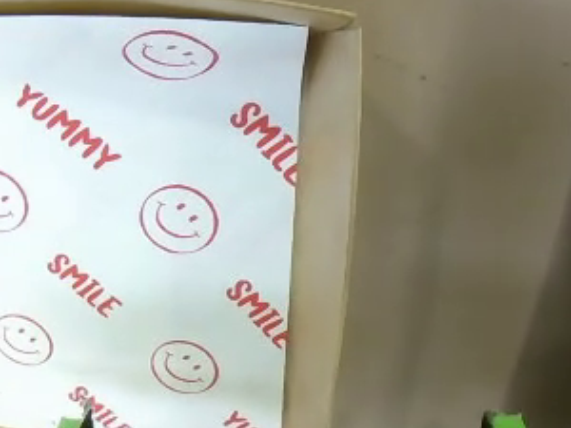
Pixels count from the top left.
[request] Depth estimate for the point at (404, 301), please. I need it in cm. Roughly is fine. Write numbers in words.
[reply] sixteen centimetres
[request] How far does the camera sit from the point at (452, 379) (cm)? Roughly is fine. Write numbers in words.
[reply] seventeen centimetres
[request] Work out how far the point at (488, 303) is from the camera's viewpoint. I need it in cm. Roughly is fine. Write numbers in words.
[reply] sixteen centimetres
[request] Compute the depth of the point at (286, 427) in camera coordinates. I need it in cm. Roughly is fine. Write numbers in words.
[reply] eighteen centimetres
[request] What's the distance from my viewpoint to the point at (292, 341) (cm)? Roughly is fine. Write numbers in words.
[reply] seventeen centimetres
